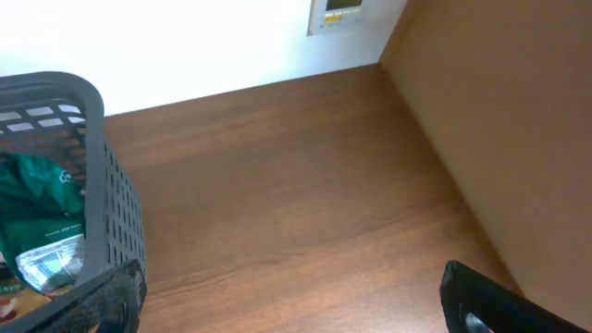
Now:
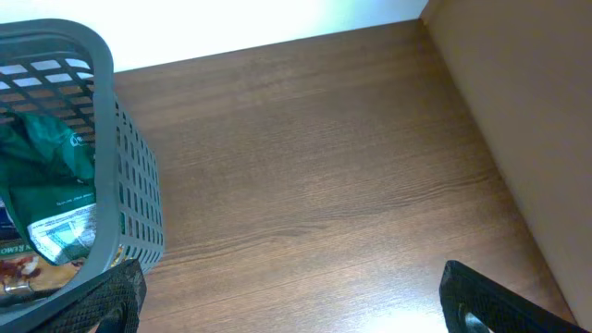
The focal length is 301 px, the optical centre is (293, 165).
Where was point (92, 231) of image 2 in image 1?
[78, 260]
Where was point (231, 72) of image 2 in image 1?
[211, 114]
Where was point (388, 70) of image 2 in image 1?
[353, 108]
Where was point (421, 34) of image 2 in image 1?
[381, 77]
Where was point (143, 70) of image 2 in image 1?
[128, 115]
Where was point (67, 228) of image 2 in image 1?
[55, 257]
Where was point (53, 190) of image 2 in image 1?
[42, 222]
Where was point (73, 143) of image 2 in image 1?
[62, 180]
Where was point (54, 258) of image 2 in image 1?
[40, 287]
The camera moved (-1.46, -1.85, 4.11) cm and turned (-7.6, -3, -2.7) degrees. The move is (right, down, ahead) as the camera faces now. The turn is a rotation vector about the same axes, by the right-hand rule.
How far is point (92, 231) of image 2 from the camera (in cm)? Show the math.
Match in image 1: (78, 260)
Lens distortion: small
With the camera's turn undone = (78, 260) rotated by (7.6, 3, 2.7) degrees = (104, 206)
Shift in y = 206 - 231 = -25 px
Pixels from centre = 206 - 165 = 41 px
Depth = (focal length × move down - pixels from centre × move ahead) / shift = (301 × (-1.85) - 41 × 4.11) / (-25) = (-556.85 - 168.51) / (-25) = -725.36 / (-25) = 29.0 cm
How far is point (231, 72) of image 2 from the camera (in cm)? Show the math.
Match in image 1: (211, 114)
Lens distortion: small
With the camera's turn undone = (211, 114) rotated by (7.6, 3, 2.7) degrees = (229, 69)
Shift in y = 69 - 72 = -3 px, too small to triangulate
Estimated depth ≈ 64.4 cm
